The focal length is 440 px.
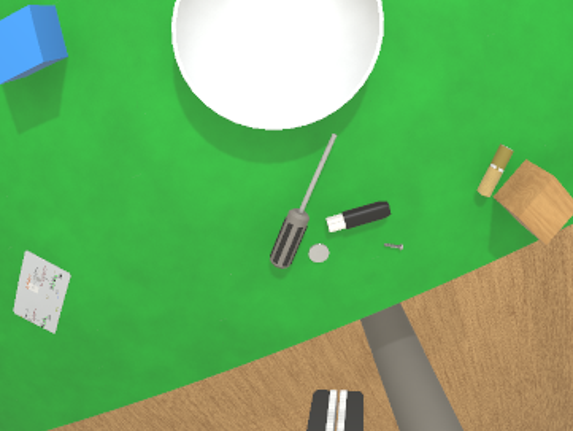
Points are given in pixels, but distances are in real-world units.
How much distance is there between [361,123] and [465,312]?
4.543ft

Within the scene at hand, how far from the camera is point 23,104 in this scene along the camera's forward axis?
331mm

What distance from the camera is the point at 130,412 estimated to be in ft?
5.347

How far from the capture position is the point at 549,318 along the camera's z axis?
5.173 ft

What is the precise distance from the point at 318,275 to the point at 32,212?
0.283 metres

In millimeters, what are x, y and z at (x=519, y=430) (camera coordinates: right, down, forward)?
(1206, 1165, 1902)

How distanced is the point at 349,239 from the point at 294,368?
128.9cm

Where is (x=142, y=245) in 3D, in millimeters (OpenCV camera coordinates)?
(-134, 27, 391)

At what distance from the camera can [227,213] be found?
38.3 centimetres

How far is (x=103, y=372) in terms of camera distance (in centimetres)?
45.1

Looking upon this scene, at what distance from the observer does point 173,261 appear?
39.9 cm

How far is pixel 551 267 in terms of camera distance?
1.466 meters

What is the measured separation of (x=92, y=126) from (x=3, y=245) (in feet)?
0.535

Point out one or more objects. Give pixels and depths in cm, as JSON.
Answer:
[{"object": "plug", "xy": [359, 215], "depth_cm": 37.6}, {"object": "coin", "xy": [318, 253], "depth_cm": 40.2}, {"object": "bowl", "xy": [276, 26], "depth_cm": 31.7}, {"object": "battery", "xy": [494, 170], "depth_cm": 36.5}, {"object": "block", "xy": [537, 201], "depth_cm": 33.8}, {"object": "screwdriver", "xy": [296, 223], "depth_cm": 36.9}]

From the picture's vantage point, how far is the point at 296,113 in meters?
0.327
